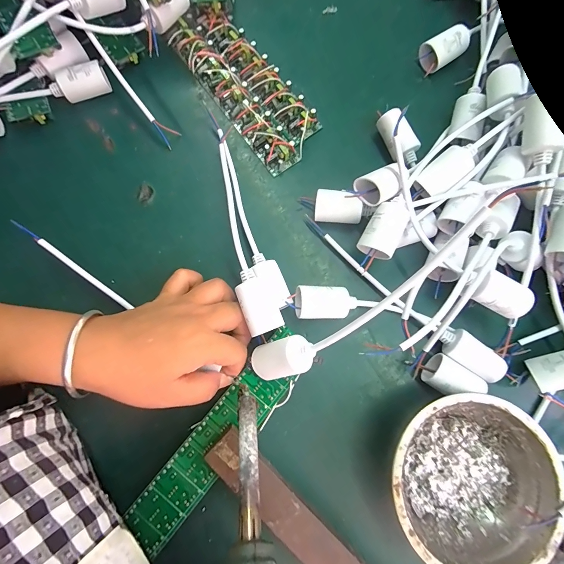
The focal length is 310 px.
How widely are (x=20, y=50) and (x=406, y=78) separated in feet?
1.247

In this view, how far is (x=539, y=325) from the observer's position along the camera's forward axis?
287mm

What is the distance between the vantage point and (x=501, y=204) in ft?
0.884

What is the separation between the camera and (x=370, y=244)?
0.264 m

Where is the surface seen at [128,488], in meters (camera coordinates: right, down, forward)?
(-0.122, 0.165, 0.251)

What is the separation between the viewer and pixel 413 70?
13.41 inches

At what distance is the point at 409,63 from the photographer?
34.3 centimetres

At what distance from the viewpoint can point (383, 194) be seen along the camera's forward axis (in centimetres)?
27.0

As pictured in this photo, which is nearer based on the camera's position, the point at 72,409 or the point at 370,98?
the point at 72,409

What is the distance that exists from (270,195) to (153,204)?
0.381ft

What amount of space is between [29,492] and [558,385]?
1.227 feet

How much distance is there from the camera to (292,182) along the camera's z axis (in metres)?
0.320

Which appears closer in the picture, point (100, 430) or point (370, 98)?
point (100, 430)

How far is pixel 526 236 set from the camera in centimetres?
26.4

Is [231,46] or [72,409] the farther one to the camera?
[231,46]

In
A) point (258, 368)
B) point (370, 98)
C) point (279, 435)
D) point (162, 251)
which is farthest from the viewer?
point (370, 98)

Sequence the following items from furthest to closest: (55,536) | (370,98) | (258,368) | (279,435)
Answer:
(370,98) → (279,435) → (258,368) → (55,536)

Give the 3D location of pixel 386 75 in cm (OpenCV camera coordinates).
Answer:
(11.4, -22.4, 34.1)

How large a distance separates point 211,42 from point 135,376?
1.111ft

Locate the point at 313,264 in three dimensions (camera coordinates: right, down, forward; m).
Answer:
(0.031, -0.016, 0.304)

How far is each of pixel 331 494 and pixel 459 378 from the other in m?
0.142

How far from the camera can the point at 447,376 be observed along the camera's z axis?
0.262 m

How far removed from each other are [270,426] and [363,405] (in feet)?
0.277
